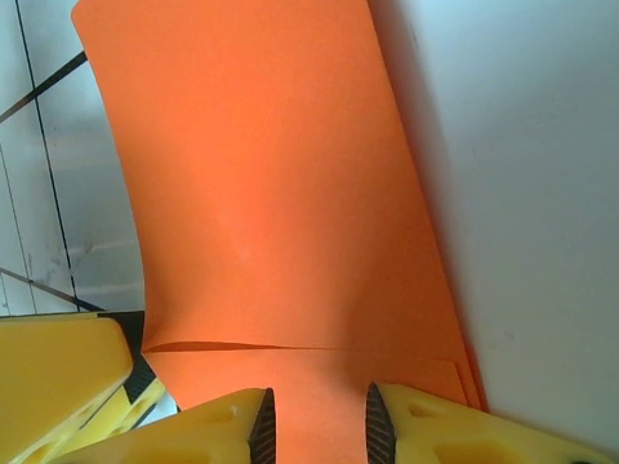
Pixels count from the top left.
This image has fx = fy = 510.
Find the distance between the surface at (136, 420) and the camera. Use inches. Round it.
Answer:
That's 6 inches.
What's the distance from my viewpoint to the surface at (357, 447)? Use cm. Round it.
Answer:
Maybe 10 centimetres.
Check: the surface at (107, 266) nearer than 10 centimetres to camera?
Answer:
nope
